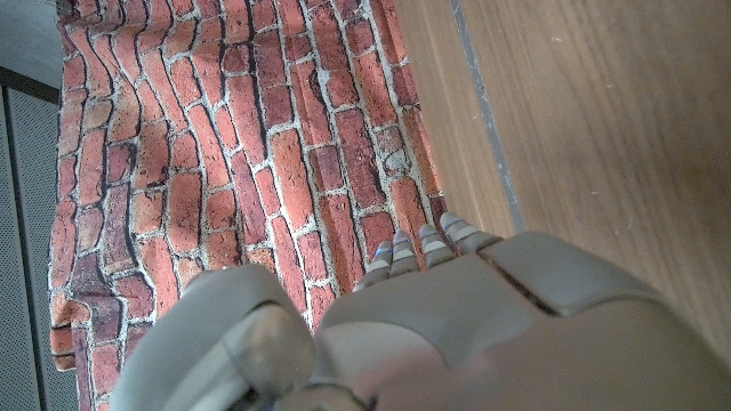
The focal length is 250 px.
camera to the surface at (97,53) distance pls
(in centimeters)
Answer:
Somewhere near 64.7 cm.
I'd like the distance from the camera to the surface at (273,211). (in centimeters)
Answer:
It's 51.1 cm away.
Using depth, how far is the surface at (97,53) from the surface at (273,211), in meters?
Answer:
roughly 0.633 m
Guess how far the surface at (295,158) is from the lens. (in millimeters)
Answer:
Estimated at 496 mm.
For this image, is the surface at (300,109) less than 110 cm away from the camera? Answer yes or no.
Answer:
yes
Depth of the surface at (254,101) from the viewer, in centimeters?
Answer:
The surface at (254,101) sits about 52.4 cm away.
